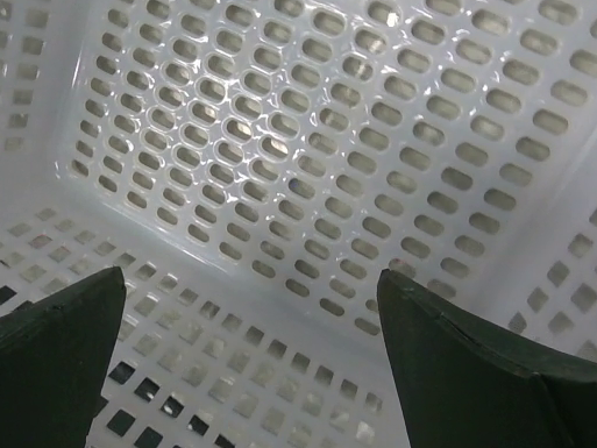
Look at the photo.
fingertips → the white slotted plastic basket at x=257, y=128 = 6 cm
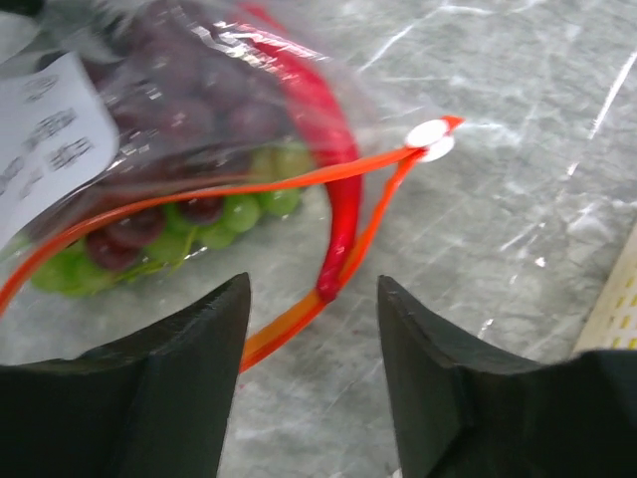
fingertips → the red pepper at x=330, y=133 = 6 cm
